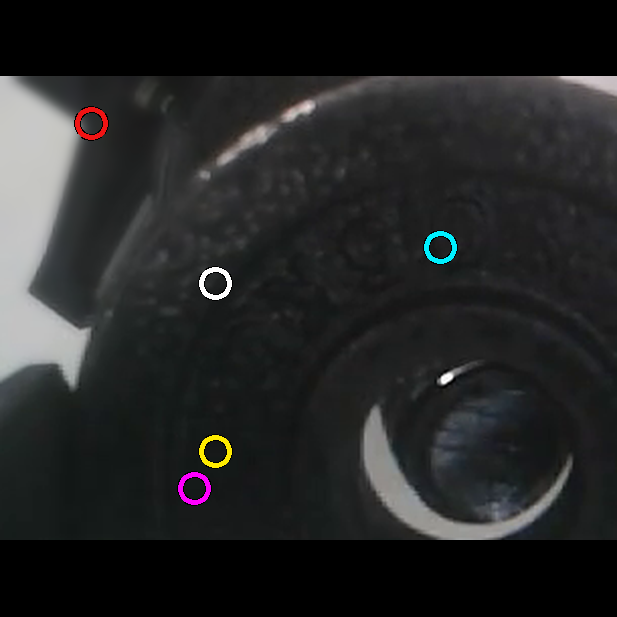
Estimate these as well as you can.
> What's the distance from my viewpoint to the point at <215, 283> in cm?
roughly 9.6 cm
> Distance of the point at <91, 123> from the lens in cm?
roughly 27.3 cm
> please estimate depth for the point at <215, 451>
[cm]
roughly 9.9 cm
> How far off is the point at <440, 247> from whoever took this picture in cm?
roughly 9.5 cm
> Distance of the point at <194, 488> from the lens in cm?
roughly 10.0 cm
